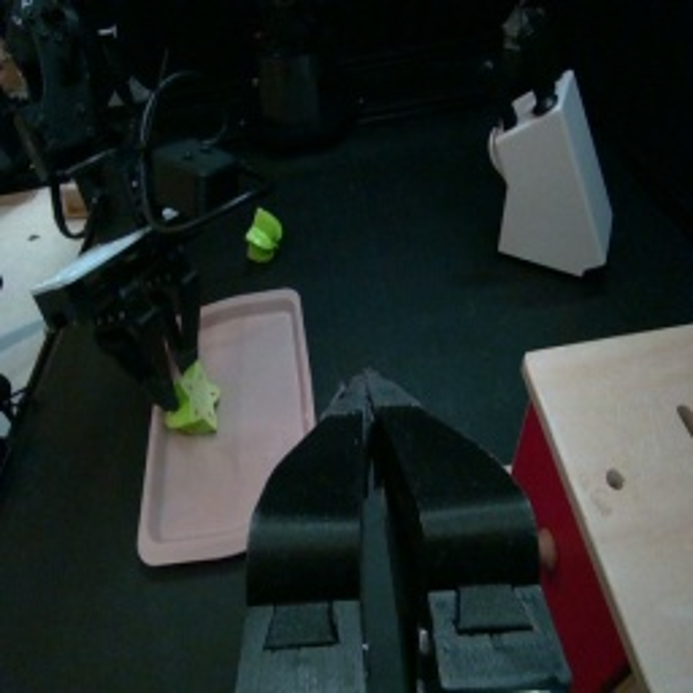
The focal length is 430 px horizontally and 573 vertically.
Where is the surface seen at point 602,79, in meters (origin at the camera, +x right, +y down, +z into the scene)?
(0.394, -0.307, 0.652)

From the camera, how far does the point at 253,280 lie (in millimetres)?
512

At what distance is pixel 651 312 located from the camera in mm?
440

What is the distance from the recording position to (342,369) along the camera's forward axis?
0.42 meters

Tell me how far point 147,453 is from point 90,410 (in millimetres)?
83

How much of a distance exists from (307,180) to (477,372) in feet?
1.16

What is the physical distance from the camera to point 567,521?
0.768 ft

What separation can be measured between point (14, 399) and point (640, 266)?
2.236 feet

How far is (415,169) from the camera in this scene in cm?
62.9

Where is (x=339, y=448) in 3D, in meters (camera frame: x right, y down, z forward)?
(-0.002, 0.018, 0.096)

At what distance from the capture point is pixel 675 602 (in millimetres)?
185

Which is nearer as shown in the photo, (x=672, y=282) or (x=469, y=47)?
(x=672, y=282)

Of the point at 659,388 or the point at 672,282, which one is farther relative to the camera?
the point at 672,282

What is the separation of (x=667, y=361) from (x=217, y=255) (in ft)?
1.54

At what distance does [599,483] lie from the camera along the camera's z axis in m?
0.22

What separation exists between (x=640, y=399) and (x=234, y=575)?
28.6 cm

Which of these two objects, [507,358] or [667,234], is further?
[667,234]

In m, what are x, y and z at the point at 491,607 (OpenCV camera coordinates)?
(0.024, 0.034, 0.072)

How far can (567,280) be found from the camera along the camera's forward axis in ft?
1.56

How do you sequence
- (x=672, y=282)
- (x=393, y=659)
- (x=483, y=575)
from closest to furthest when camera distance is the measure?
(x=483, y=575) → (x=393, y=659) → (x=672, y=282)

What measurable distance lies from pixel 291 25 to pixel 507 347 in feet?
1.56

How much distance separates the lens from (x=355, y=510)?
77 mm

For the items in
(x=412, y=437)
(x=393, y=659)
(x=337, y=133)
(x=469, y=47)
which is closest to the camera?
(x=412, y=437)
